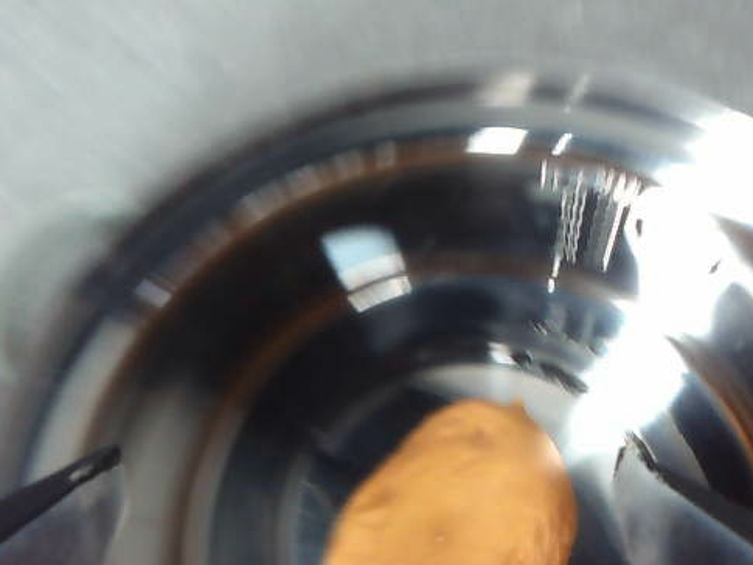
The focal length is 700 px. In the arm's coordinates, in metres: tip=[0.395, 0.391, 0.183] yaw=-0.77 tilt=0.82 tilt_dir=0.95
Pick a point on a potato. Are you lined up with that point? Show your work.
Potato: pixel (444, 564)
Spot straight below the gripper: (401, 517)
Offset right in the picture ≈ 0.011 m
Offset up in the picture ≈ -0.011 m
Picture right, in the arm's axes = (cos(yaw), sin(yaw)) = (cos(-0.77), sin(-0.77)) = (0.718, -0.696)
Picture up, in the arm's axes = (-sin(yaw), cos(yaw)) = (0.696, 0.718)
Move = offset right × picture right + offset up × picture up = 0.011 × (0.718, -0.696) + (-0.011) × (0.696, 0.718) = (0.000, -0.016) m
New position = tip + move = (0.395, 0.391) + (0.000, -0.016) = (0.395, 0.375) m
Distance to move = √(0.000² + (-0.016)²) = 0.016 m
Lined up (within 0.02 m)? 0.016 < 0.02, so yes
